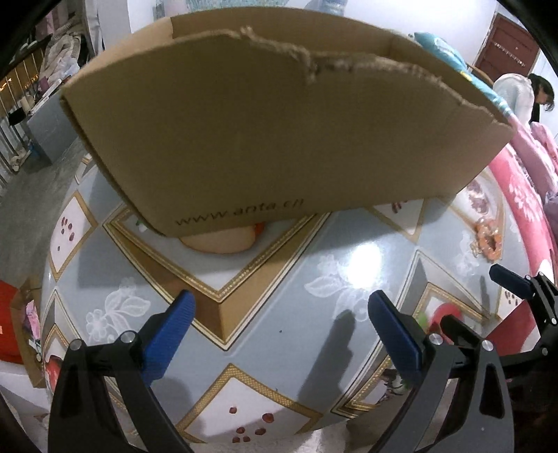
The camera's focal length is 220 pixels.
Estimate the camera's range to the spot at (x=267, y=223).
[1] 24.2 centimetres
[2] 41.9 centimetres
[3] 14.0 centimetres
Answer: 3
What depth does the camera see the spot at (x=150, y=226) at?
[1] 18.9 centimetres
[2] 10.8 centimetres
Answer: 2
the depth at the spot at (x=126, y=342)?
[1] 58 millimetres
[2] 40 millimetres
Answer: 1
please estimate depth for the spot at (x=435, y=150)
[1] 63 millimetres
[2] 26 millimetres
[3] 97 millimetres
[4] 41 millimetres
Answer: 3
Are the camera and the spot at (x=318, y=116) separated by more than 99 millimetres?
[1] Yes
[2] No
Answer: 2
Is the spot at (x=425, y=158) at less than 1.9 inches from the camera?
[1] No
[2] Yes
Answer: 1
